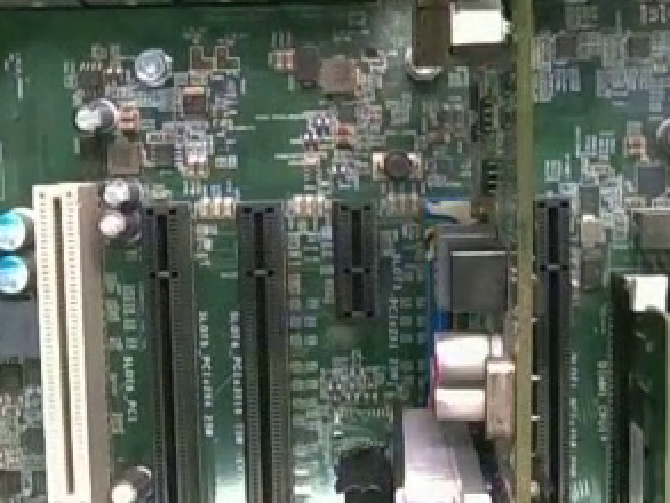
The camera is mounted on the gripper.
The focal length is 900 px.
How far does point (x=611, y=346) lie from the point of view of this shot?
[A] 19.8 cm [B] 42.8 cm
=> A
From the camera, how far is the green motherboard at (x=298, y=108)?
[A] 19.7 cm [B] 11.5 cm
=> A
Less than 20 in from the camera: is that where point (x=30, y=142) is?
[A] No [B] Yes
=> B
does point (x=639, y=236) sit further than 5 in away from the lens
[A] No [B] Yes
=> B
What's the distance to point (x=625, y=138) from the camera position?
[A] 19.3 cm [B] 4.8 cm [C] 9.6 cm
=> A
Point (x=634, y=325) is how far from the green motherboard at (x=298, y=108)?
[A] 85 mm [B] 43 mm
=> A
